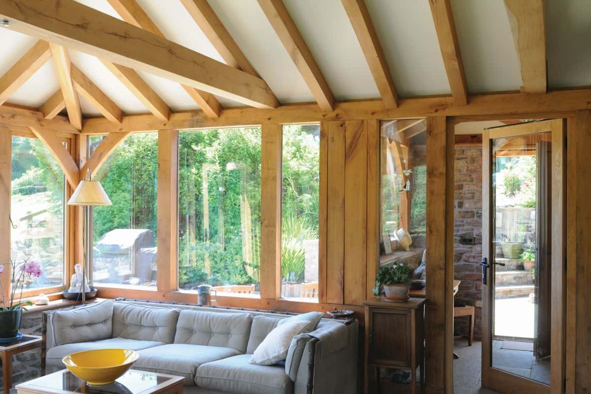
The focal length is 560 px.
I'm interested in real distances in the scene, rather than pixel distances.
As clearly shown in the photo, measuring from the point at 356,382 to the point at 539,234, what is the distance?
2029mm

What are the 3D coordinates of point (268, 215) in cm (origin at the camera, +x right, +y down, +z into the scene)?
(-26, 18, 540)

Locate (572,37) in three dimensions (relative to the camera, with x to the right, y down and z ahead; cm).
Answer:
(197, -114, 402)

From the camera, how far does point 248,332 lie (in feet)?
16.2

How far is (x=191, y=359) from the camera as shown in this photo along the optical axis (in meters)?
4.46

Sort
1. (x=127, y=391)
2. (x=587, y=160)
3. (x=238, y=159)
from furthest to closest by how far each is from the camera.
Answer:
(x=238, y=159), (x=587, y=160), (x=127, y=391)

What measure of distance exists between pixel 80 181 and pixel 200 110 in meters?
1.52

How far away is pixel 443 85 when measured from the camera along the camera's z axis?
186 inches

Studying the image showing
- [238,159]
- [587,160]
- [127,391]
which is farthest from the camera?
[238,159]

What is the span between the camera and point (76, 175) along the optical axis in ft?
20.4

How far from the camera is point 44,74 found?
556 cm

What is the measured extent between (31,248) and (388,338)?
12.3 ft

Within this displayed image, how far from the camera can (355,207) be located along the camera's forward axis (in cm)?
506

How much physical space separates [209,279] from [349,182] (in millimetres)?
1811

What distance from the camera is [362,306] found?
5.04 meters

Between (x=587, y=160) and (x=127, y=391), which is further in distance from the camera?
(x=587, y=160)

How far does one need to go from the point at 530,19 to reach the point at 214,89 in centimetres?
234

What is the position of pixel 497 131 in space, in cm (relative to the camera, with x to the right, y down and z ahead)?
(183, -60, 511)

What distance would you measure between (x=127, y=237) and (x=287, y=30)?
305 centimetres

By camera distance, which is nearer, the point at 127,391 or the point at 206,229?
the point at 127,391

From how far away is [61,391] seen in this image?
140 inches

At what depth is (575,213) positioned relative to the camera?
4441 millimetres

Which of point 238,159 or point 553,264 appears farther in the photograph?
point 238,159
